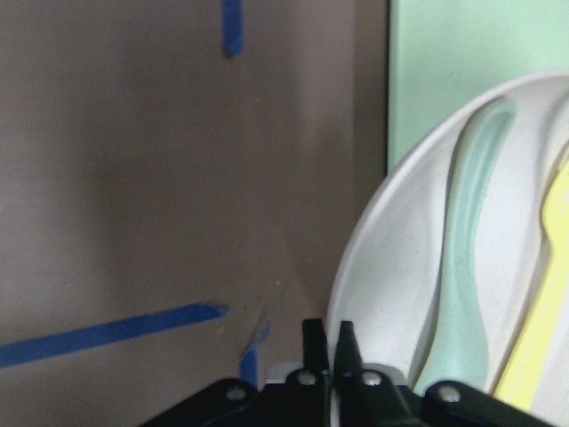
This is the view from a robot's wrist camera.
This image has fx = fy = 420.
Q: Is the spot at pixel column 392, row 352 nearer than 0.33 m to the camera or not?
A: Yes.
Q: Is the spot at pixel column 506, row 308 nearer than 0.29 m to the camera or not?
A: Yes.
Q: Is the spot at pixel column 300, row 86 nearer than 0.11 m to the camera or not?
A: No.
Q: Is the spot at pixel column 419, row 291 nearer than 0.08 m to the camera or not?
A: No.
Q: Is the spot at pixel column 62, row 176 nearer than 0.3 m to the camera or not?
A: Yes.
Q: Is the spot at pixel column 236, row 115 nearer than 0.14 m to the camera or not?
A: No.
